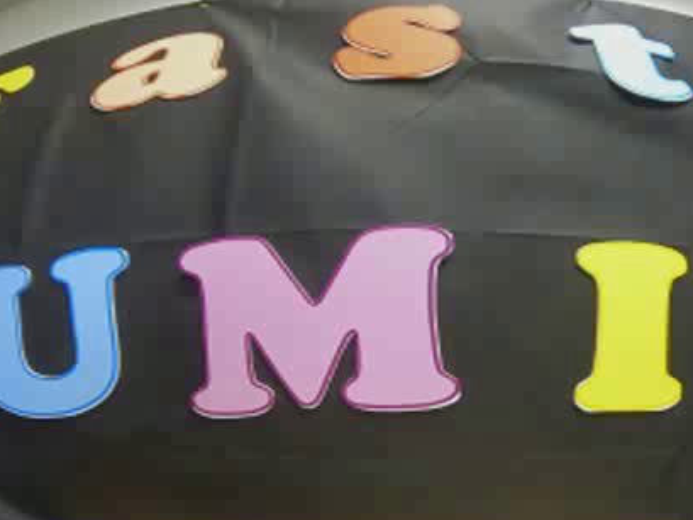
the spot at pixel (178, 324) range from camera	0.692 m
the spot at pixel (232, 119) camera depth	0.732 m
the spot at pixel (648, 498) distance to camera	0.574 m
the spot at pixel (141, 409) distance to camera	0.695 m
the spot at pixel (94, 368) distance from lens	0.722 m
